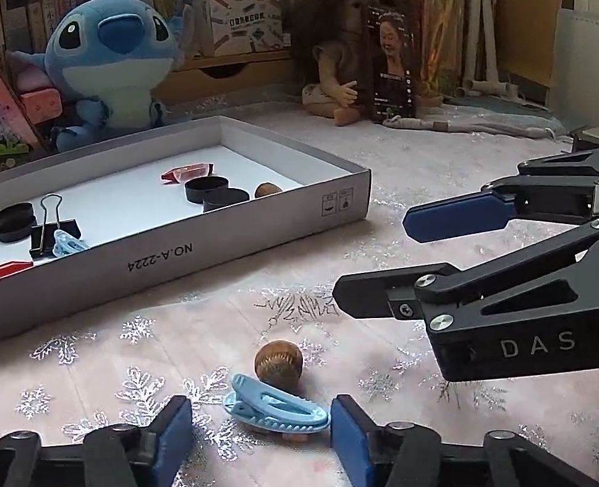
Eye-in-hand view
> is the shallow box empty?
no, it has several small items in it
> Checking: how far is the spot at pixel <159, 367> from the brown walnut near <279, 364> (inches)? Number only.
2
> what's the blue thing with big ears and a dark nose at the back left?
a Stitch plush toy
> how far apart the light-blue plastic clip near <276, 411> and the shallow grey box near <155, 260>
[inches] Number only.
5
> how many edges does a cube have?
12
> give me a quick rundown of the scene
A gripper is over a pale pink cloth with silvery snowflakes, with a light blue clip and a round brown nut-like item near its fingers. A shallow box behind them holds a binder clip, black round parts and a few other small items. Another black gripper comes in from the right, and a blue plush and other clutter sit in the background.
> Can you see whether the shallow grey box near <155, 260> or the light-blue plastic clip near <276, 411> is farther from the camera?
shallow grey box
